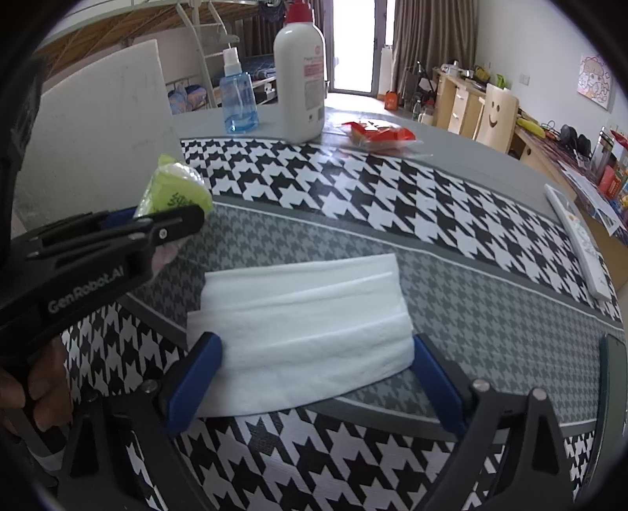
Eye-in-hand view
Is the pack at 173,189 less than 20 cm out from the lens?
yes

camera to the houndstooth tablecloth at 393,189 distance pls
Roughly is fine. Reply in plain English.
The houndstooth tablecloth at 393,189 sits 19 cm from the camera.

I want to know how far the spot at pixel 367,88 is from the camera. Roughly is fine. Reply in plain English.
The camera is separated from the spot at pixel 367,88 by 282 cm.

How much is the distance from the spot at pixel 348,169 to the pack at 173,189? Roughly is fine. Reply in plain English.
The segment joining the spot at pixel 348,169 and the pack at 173,189 has a length of 16 cm.

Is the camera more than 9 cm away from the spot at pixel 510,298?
yes

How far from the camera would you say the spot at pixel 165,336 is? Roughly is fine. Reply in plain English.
From where the picture was taken, the spot at pixel 165,336 is about 12 cm away.

